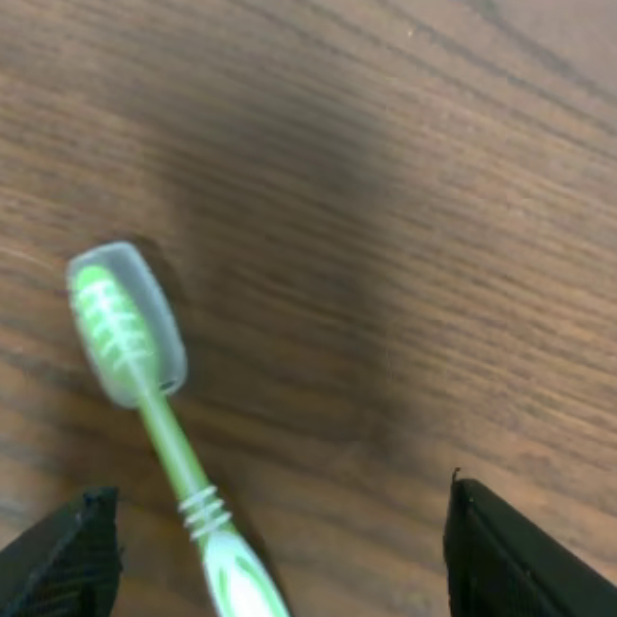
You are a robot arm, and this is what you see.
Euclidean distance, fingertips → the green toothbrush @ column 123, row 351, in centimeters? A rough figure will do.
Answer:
6 centimeters
